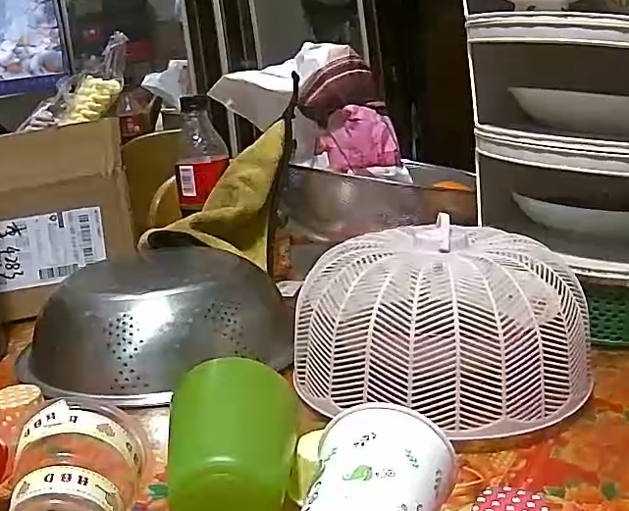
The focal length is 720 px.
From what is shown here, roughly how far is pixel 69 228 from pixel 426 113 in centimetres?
81.1

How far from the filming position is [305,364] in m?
0.497

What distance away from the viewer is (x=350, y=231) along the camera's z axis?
778 millimetres

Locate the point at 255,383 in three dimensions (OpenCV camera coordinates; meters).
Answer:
(-0.030, 0.066, 0.374)

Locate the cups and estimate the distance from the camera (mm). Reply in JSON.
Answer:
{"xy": [231, 454], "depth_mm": 328}

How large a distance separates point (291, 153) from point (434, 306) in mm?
367

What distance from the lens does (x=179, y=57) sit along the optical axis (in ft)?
3.928

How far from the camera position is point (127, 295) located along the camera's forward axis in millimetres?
546

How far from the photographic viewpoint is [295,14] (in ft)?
4.090

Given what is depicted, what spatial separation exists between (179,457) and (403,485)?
0.112 meters

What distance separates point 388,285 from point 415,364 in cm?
5.3

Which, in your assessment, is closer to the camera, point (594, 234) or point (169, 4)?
point (594, 234)

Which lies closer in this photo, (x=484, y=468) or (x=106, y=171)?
(x=484, y=468)

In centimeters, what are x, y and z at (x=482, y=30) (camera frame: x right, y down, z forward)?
(15.3, -19.8, 61.1)

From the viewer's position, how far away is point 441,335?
0.429 meters

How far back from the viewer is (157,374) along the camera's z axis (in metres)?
0.515

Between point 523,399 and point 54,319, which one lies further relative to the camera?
point 54,319

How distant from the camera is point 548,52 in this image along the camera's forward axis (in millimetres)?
571
